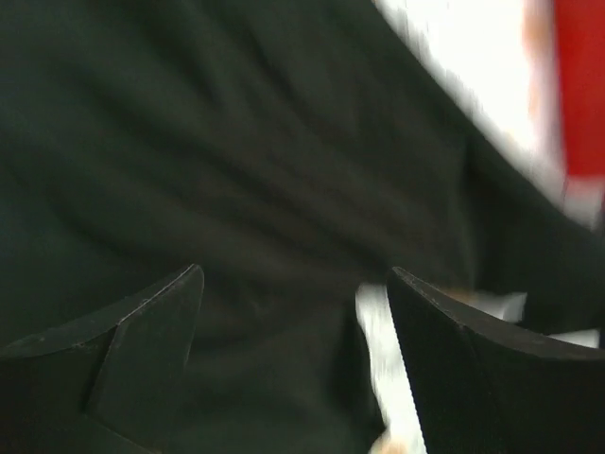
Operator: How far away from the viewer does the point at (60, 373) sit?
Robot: 62 millimeters
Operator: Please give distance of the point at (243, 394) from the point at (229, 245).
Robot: 100 millimeters
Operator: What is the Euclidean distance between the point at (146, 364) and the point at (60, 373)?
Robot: 36 millimeters
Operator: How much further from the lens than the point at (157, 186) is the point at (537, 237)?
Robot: 79 millimeters
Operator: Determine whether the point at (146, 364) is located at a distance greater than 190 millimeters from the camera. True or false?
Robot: False
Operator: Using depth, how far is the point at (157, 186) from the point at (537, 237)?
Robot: 302 millimeters
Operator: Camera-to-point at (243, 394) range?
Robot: 245 millimeters
